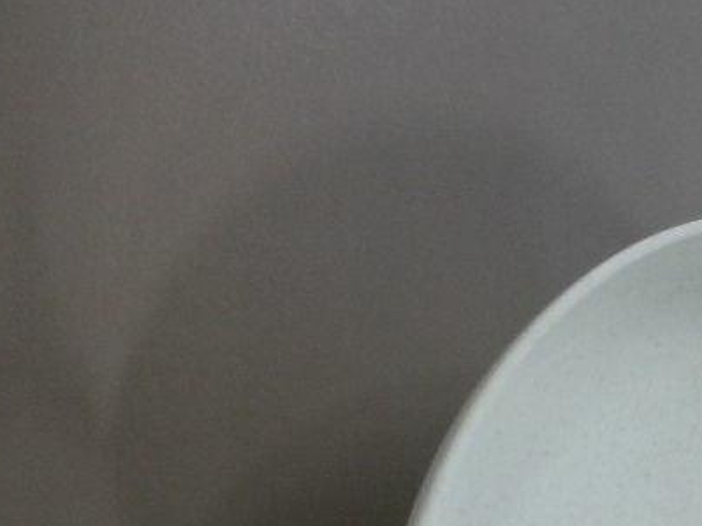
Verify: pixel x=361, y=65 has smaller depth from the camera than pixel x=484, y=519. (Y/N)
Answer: N.
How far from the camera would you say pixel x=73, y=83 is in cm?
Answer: About 19.8 cm.
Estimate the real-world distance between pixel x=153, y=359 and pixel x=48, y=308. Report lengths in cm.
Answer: About 2.8 cm.
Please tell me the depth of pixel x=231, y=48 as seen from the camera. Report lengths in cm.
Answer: About 21.7 cm.
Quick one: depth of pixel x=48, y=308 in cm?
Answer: About 19.0 cm.
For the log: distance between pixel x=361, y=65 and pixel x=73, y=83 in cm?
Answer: About 8.0 cm.
